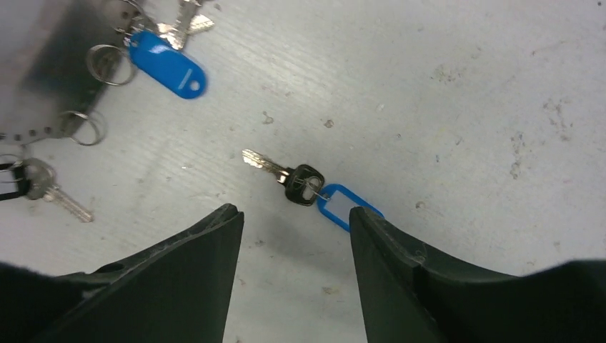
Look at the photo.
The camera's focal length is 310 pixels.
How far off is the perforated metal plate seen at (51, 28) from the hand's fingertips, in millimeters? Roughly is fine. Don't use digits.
One hundred seventy-eight millimetres.
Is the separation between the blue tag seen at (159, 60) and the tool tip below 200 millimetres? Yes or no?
Yes.
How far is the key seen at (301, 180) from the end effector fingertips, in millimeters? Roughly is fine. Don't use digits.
Forty-four millimetres.
